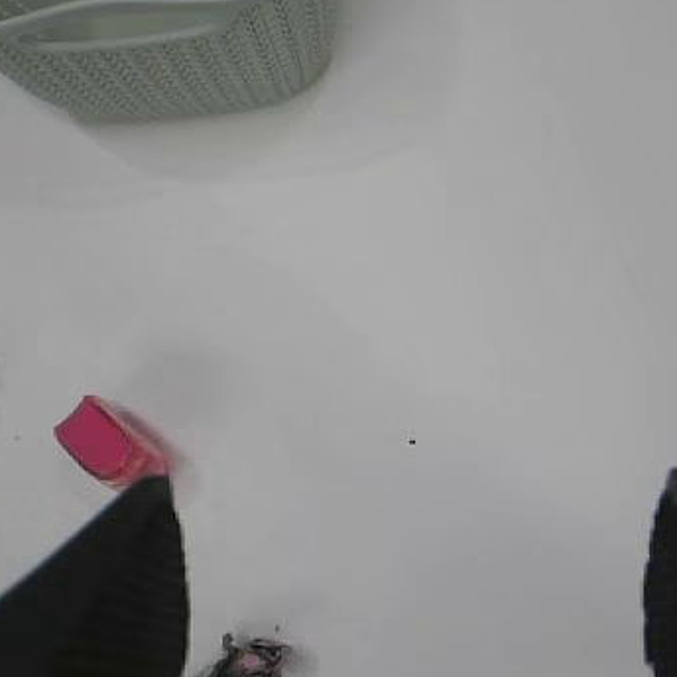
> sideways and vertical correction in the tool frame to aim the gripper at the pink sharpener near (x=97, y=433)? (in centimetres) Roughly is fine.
Move the gripper 11 centimetres left and 11 centimetres down.
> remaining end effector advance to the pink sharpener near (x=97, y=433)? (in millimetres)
192 millimetres from the fingertips.
